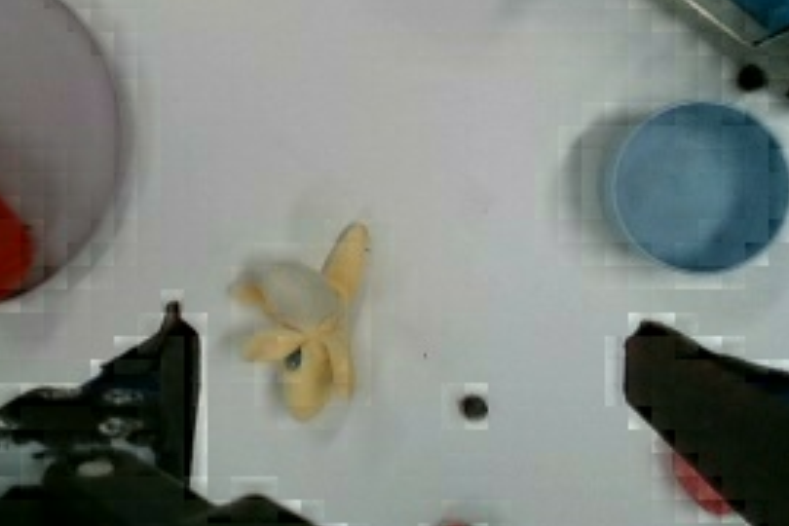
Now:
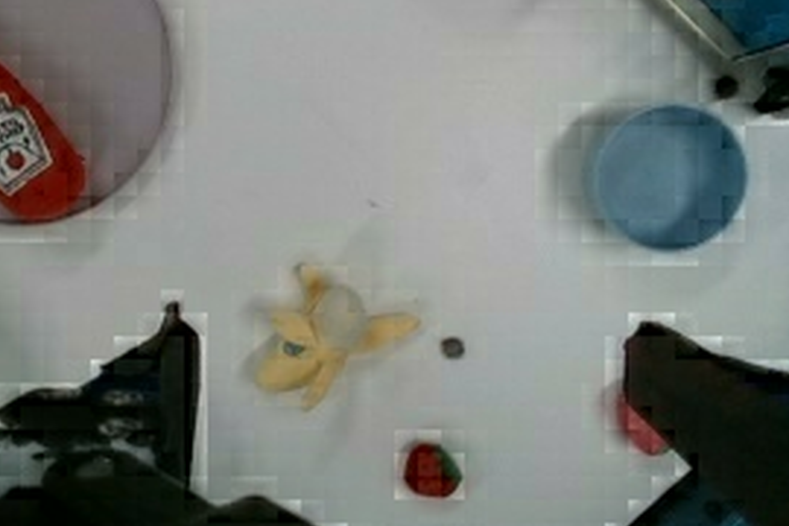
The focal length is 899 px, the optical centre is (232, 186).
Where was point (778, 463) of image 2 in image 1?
on the gripper
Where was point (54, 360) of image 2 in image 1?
hidden
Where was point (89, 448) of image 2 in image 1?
on the gripper
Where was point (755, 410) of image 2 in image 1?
on the gripper
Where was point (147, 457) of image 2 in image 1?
on the gripper
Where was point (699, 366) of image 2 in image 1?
on the gripper
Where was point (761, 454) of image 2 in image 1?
on the gripper
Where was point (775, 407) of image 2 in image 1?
on the gripper
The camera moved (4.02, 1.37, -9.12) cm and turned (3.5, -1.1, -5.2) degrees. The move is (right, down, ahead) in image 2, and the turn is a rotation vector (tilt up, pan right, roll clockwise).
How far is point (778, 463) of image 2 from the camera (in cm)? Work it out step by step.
In image 1: it moves with the camera, so can't triangulate
Estimated depth ≈ 12.4 cm
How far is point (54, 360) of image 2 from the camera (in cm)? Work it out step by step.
In image 1: hidden, so can't triangulate
Estimated depth ≈ 61.9 cm
